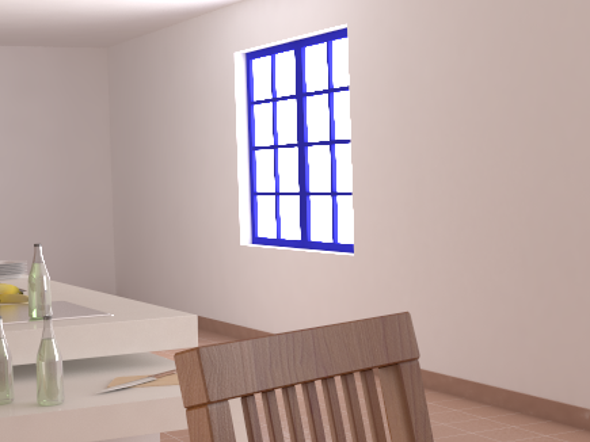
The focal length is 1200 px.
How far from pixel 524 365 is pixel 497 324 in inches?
11.1

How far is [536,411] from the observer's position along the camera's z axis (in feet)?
19.3

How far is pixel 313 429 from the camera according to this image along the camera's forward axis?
128 centimetres

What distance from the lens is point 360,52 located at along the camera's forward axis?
728 centimetres

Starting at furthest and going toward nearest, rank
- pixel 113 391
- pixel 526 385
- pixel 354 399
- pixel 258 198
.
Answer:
pixel 258 198, pixel 526 385, pixel 113 391, pixel 354 399

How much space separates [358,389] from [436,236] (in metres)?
0.97

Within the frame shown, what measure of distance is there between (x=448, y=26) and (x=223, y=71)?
303cm

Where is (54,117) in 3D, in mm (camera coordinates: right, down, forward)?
(-2268, -981, 11376)

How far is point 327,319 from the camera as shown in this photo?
25.6 ft

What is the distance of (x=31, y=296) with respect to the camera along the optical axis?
3.72 meters

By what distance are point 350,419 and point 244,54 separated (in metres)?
7.79

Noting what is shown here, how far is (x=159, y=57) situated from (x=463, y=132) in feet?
15.0

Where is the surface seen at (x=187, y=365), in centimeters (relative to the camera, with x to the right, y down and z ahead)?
(-10, 14, 117)

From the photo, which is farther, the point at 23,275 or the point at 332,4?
the point at 332,4

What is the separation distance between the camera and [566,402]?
5.70 metres

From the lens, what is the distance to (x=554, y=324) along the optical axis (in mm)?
5753

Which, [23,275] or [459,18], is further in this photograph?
[459,18]

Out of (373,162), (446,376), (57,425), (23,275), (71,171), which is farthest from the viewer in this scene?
(71,171)

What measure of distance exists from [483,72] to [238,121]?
10.2 ft

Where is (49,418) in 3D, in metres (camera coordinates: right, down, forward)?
(-0.62, 0.50, 3.04)

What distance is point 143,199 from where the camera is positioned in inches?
428

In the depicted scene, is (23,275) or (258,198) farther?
(258,198)

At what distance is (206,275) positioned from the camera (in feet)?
31.5
